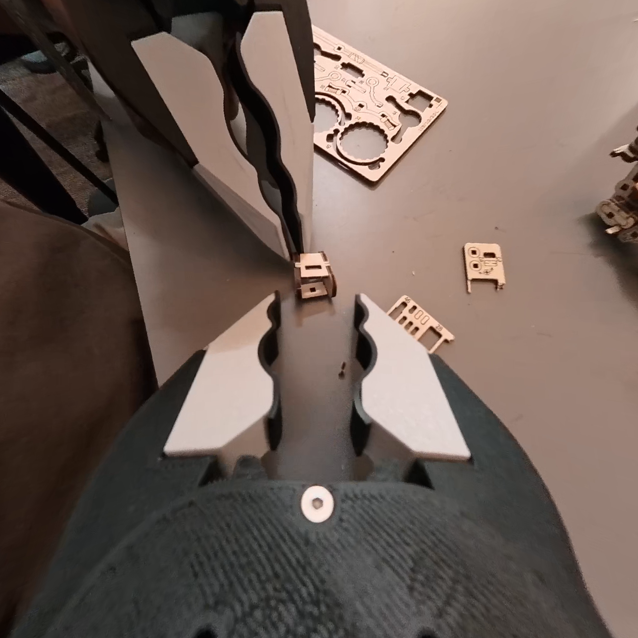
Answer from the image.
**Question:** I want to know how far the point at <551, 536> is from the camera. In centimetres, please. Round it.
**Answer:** 5 centimetres, roughly.

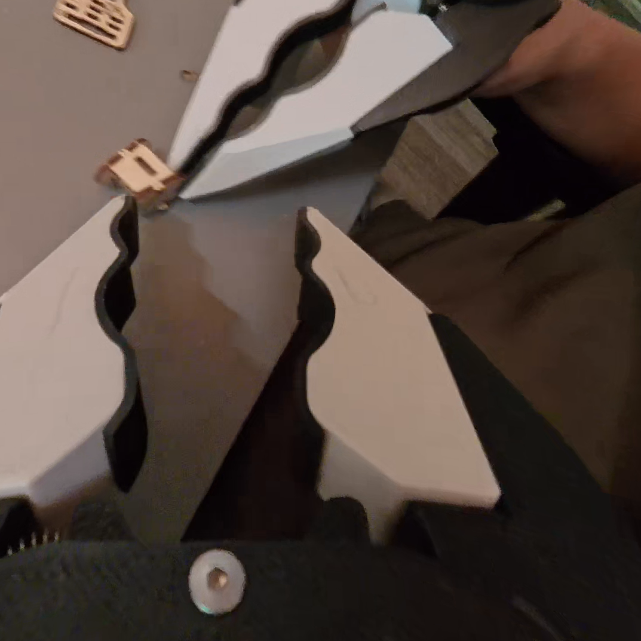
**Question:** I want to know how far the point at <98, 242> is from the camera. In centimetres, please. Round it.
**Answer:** 10 centimetres, roughly.

